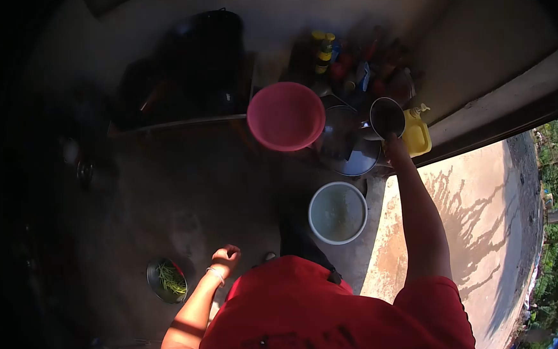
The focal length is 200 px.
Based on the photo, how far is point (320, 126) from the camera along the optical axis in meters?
0.698

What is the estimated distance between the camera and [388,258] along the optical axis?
1287 millimetres

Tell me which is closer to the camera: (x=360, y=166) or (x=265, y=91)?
(x=265, y=91)

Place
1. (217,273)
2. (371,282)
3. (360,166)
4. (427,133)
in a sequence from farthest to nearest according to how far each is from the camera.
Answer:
(371,282) > (360,166) > (427,133) > (217,273)

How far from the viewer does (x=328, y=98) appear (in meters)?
0.788

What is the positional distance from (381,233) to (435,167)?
1009 millimetres

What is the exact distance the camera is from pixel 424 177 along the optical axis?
155.1cm

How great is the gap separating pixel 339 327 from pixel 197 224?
4.375ft

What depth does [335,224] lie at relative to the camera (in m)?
1.031

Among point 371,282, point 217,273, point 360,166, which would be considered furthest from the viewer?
point 371,282

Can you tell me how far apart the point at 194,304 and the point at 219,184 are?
1.182 m

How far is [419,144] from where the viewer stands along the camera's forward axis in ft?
1.878

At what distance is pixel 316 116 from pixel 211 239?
1.162 m

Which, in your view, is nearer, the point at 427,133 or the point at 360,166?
the point at 427,133

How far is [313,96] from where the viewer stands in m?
0.676

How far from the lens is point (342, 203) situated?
1056 millimetres

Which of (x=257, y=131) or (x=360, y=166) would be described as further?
(x=360, y=166)

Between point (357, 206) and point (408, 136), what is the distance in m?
0.547

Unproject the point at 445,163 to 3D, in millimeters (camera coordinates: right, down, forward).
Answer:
(1799, -148, 1571)

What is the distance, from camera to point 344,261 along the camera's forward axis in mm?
1282

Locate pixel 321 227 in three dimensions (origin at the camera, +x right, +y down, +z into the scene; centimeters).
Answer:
(22.5, 28.5, 101.7)

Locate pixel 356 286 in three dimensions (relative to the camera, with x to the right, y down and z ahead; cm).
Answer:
(57.3, 85.0, 123.3)

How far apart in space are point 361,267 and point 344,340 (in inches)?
53.45
